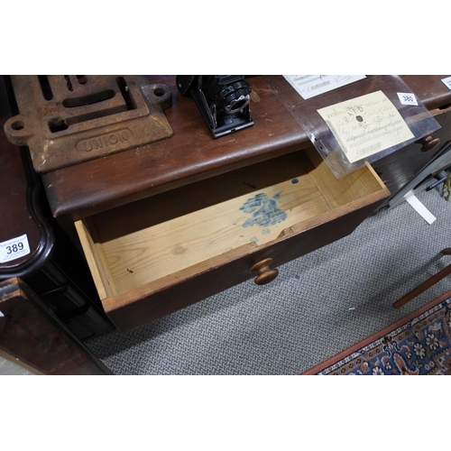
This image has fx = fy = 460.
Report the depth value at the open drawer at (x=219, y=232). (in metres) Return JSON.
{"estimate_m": 0.794}

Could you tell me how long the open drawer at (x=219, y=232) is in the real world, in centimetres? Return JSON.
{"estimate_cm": 50.0}

